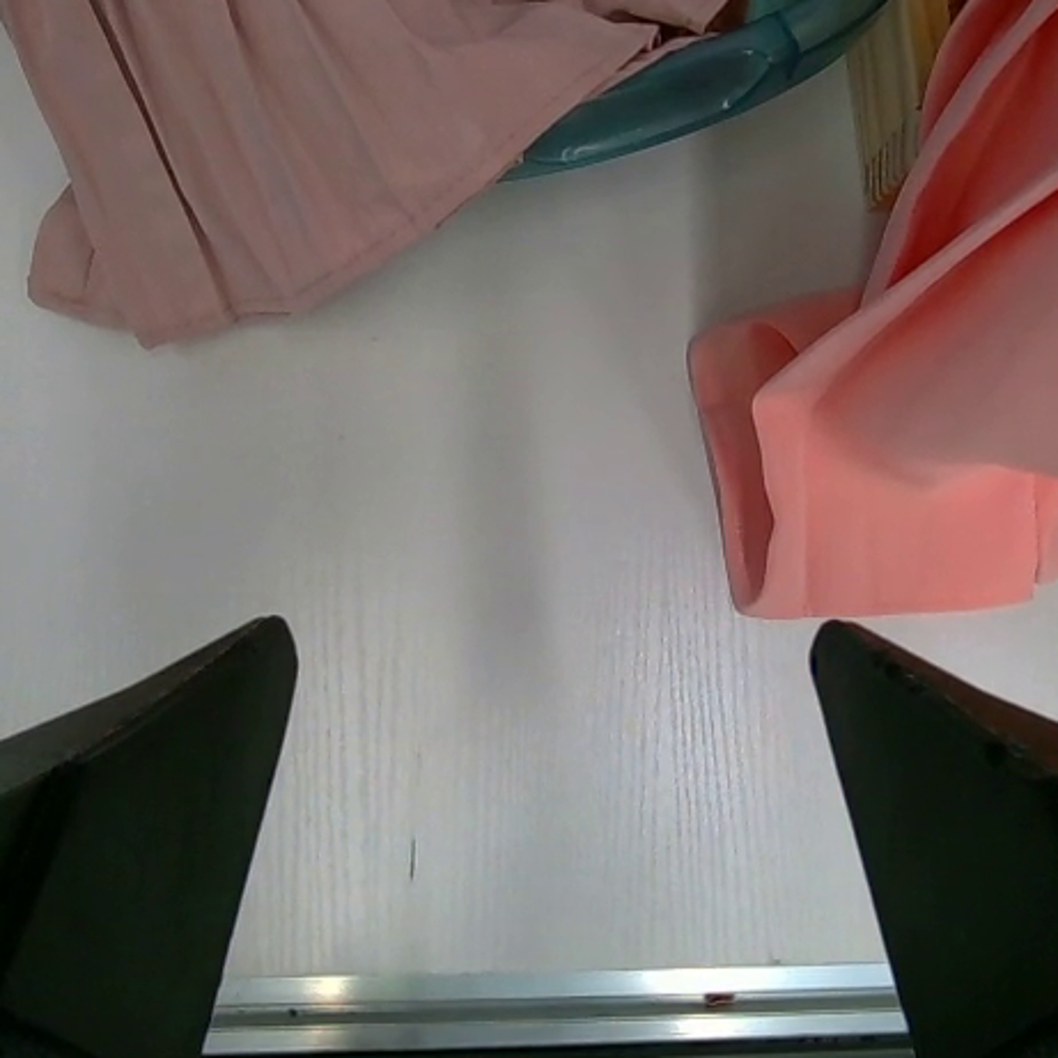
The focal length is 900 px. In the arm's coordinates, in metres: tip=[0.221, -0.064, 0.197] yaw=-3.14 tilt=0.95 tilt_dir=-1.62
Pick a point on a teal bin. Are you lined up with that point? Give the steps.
Teal bin: at (753, 60)
Going straight down, the gripper lands at: (528, 619)
Error right in the picture ≈ 0.063 m
Error up in the picture ≈ 0.174 m
Picture right, in the arm's axes = (cos(yaw), sin(yaw)) = (cos(-3.14), sin(-3.14)) = (-1.000, -0.002)
Picture up, in the arm's axes = (-sin(yaw), cos(yaw)) = (0.002, -1.000)
Move = error right × picture right + error up × picture up = 0.063 × (-1.000, -0.002) + 0.174 × (0.002, -1.000) = (-0.063, -0.174) m
Goal = tip + move = (0.221, -0.064) + (-0.063, -0.174) = (0.158, -0.238) m
Distance to move = √((-0.063)² + (-0.174)²) = 0.185 m
Lined up (within 0.02 m)? 0.185 ≥ 0.02, so no
